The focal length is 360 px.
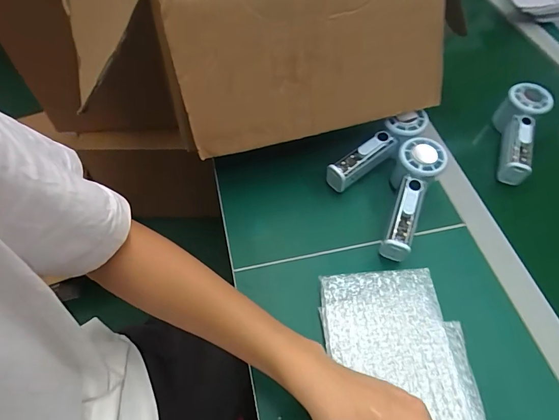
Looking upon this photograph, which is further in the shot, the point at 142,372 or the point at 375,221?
the point at 375,221

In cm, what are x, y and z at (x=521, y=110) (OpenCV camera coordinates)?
(34.0, -13.9, 50.7)

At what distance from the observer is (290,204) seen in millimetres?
506

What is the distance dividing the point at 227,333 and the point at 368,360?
5.67 inches

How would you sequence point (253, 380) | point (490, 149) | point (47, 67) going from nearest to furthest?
point (253, 380) < point (490, 149) < point (47, 67)

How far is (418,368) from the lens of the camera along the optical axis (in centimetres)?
34.6

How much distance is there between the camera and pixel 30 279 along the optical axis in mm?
253

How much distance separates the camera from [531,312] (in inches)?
17.20

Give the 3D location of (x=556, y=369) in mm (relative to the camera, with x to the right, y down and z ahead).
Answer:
(323, 186, 420)

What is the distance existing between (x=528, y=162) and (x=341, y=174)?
24.9 cm

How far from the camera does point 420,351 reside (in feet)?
1.16

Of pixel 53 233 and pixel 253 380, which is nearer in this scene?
pixel 53 233

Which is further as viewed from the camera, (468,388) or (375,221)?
(375,221)

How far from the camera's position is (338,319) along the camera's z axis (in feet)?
1.22

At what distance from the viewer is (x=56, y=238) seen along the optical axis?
0.26 metres

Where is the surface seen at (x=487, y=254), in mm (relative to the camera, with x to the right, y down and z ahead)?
(260, 56, 449)

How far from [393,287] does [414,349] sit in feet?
0.20

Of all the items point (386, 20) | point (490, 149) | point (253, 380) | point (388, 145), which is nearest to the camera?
point (253, 380)

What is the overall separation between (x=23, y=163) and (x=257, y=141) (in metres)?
0.24

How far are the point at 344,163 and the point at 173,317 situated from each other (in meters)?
0.27

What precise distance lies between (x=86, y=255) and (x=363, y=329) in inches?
10.44

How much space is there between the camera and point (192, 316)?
1.067 ft

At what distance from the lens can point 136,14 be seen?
381 mm
